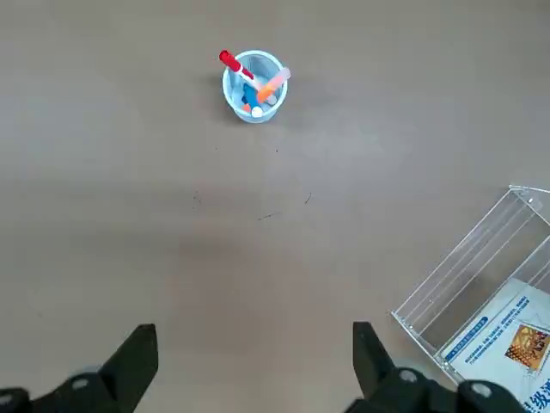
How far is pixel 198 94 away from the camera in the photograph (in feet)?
1.83

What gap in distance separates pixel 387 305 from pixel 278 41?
0.50 m

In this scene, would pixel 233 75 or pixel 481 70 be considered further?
pixel 481 70

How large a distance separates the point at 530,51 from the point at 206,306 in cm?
71.4

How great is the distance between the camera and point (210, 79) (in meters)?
0.56

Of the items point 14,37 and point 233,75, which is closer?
point 233,75

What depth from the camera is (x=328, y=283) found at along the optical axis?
604mm

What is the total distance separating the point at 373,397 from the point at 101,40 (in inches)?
25.29

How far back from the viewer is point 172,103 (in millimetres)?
559

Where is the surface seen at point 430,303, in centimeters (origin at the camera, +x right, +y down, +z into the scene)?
(28.3, 17.5, 60.9)

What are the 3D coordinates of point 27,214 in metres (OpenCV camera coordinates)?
(-0.433, 0.012, 0.575)

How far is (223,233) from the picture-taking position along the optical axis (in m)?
0.59

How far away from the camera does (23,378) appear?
2.008ft

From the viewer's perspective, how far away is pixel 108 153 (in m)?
0.57

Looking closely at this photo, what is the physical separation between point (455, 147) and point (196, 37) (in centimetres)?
47.9

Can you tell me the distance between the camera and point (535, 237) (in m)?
0.60

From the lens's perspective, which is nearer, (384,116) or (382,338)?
(384,116)

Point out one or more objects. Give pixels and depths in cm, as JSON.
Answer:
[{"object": "rack", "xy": [467, 285], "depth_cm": 60.5}]
